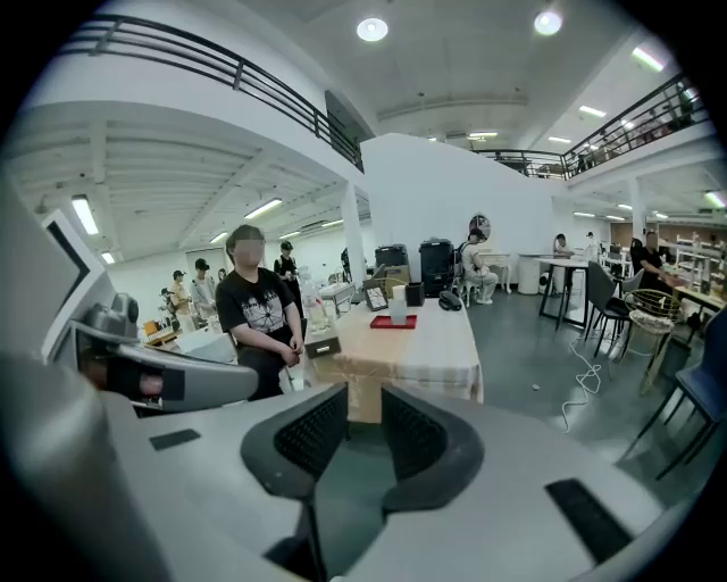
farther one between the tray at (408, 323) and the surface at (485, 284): surface at (485, 284)
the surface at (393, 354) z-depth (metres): 0.5
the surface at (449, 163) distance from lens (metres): 2.7
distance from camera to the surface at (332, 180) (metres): 2.6
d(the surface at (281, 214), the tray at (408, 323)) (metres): 4.4
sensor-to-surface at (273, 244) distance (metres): 4.8
